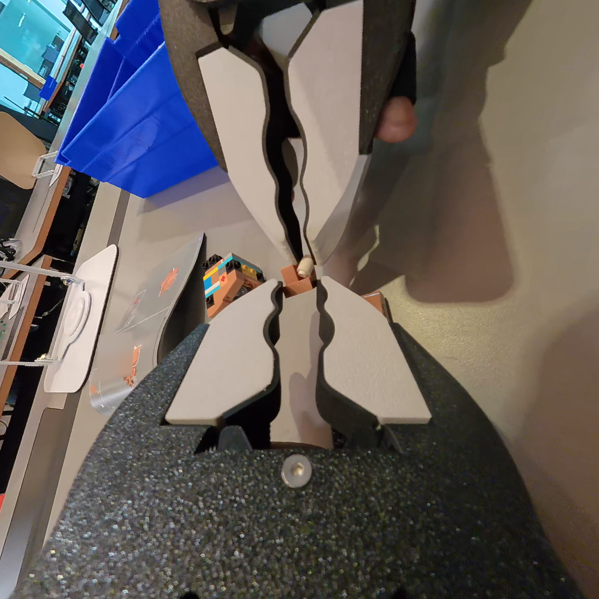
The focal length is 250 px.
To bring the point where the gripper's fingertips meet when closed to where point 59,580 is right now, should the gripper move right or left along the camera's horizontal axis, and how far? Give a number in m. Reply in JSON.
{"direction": "left", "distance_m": 0.036}

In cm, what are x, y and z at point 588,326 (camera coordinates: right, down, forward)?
(11.5, 1.1, 10.0)

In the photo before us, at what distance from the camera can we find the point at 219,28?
0.095 metres

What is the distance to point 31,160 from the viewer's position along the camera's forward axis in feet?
4.769

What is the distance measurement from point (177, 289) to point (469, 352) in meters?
0.223

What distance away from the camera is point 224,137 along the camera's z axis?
11.0 cm

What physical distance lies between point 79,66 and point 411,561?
6503 millimetres

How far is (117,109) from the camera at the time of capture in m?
0.227

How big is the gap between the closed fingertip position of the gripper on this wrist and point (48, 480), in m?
0.434

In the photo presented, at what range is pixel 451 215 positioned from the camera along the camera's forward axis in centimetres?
13.9

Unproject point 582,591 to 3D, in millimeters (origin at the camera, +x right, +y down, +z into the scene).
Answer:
(95, 98, 84)

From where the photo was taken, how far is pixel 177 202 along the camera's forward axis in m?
0.331

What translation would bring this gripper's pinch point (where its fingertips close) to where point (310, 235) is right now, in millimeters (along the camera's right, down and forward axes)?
(6, -20, -27)

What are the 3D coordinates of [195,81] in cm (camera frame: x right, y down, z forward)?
(-4.3, -8.9, 10.3)

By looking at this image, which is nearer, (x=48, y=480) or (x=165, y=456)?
(x=165, y=456)

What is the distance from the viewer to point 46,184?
152.3cm

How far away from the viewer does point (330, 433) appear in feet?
0.472

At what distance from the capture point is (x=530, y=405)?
0.103 metres

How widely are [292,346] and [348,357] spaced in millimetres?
97

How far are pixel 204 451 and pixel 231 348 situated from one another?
0.100 ft

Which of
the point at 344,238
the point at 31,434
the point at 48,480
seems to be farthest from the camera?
the point at 31,434

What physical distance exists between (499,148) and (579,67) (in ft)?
0.155

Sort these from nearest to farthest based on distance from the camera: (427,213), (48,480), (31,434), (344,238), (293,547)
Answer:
(293,547) → (427,213) → (344,238) → (48,480) → (31,434)

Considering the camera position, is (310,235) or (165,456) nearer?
(165,456)

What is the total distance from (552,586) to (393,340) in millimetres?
57

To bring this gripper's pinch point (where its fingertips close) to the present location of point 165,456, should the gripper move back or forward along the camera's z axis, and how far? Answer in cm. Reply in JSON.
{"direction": "back", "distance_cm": 8.8}
